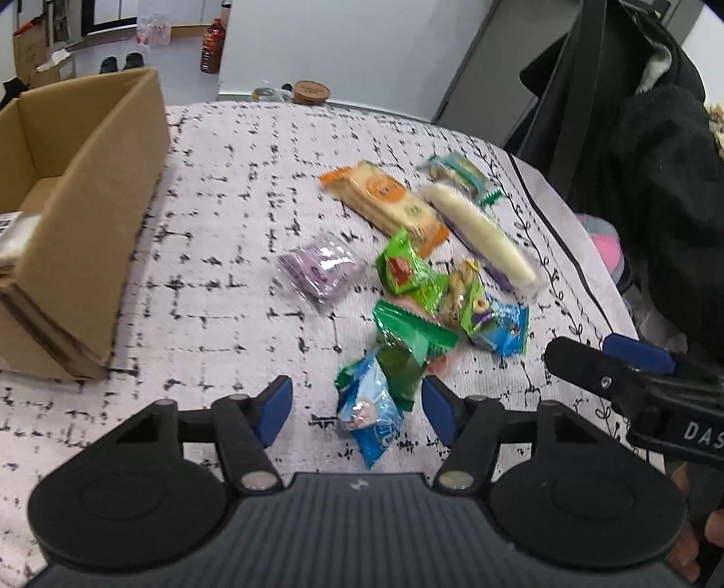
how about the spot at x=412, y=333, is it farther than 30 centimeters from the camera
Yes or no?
No
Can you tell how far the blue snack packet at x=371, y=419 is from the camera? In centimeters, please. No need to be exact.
16
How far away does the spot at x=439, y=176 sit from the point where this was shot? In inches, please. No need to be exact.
12
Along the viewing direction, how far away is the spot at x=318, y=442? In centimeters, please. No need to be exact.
17
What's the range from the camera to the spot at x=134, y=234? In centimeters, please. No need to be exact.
17
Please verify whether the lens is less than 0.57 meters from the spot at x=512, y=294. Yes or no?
Yes
